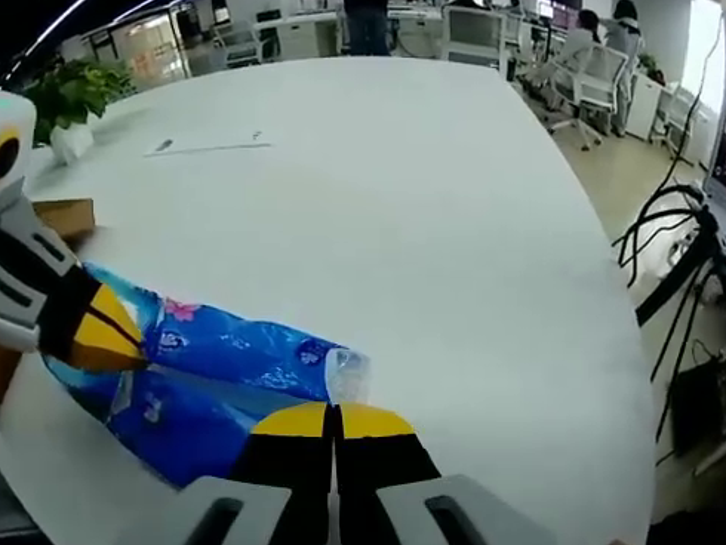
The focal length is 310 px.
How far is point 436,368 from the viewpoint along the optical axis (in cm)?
20.4

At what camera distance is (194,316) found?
148 millimetres

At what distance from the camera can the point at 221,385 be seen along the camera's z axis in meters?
0.119

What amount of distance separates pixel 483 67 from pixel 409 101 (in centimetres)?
45.7

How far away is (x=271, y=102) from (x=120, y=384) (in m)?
0.593

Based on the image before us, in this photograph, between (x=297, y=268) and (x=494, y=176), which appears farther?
(x=494, y=176)

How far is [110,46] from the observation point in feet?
11.203

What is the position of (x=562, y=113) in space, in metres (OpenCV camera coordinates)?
(2.032, -1.544, 2.344)

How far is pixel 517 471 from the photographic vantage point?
0.152 meters

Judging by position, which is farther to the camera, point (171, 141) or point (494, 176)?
point (171, 141)

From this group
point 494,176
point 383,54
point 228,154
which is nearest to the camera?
point 494,176

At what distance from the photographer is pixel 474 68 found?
70.5 cm

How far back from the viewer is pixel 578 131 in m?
2.305

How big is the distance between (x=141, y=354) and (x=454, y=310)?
0.700 ft

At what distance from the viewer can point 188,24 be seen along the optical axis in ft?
12.139

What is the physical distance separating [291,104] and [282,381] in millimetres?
567

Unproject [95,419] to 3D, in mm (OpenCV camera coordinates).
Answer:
(-218, 128, 166)

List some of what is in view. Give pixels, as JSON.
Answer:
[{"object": "potted plant", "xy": [71, 94]}, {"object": "brown shoe box", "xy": [57, 219]}]
